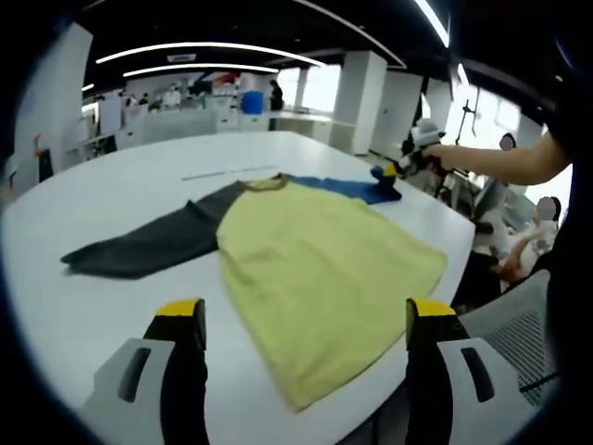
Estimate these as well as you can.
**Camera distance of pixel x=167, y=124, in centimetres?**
Estimated at 78.6 centimetres.

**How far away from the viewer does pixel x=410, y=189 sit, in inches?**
Close to 24.7 inches.

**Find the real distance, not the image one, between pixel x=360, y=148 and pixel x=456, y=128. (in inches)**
Straight line: 94.8 inches.

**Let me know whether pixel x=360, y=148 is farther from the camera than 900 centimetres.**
no

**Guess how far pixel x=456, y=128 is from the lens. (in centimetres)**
304.8 centimetres or so.

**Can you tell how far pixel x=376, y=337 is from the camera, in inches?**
About 7.0 inches from the camera.

